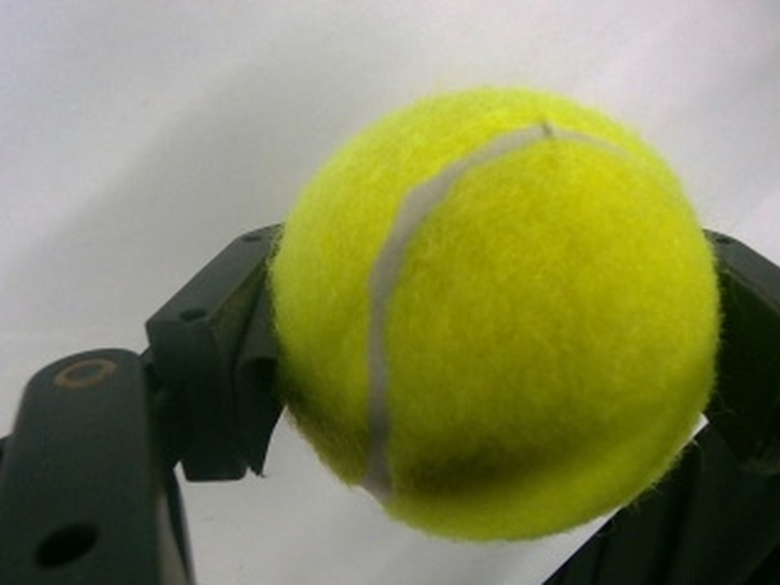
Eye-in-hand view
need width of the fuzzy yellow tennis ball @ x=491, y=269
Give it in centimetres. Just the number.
5

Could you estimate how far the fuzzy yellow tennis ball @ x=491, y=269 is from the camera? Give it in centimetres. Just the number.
5

